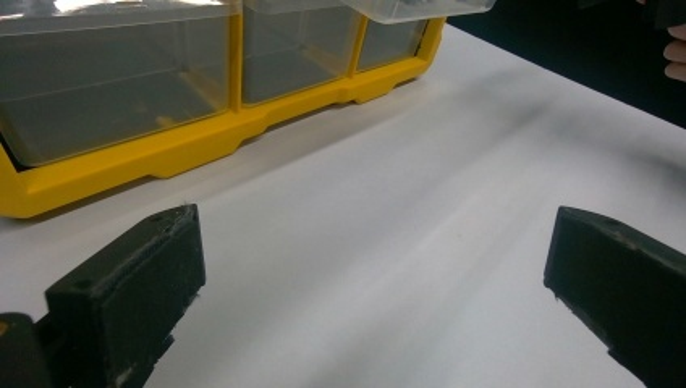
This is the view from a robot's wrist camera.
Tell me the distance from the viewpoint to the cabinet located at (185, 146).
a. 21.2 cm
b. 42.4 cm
a

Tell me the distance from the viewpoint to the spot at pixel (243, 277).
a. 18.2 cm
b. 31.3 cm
a

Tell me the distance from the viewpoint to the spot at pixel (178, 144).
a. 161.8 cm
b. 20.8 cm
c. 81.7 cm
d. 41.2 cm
b

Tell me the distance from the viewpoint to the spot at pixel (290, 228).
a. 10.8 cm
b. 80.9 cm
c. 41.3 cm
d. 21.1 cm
d

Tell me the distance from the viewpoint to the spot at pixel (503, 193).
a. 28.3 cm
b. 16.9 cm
a

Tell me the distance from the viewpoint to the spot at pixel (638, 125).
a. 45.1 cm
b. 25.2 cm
a

